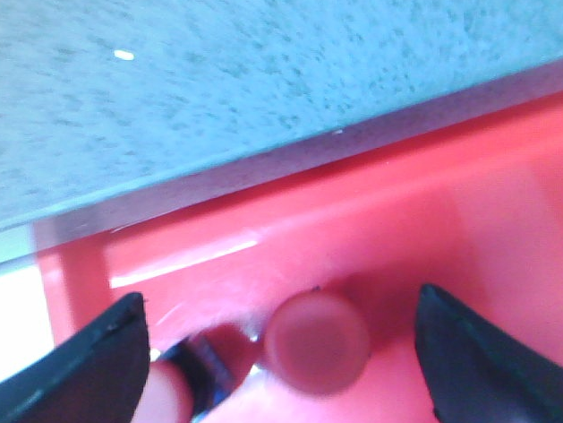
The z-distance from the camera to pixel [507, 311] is 22.5 cm.
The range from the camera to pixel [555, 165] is 23.5 cm.
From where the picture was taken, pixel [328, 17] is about 15.9 cm away.
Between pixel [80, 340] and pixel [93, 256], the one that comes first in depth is pixel [80, 340].
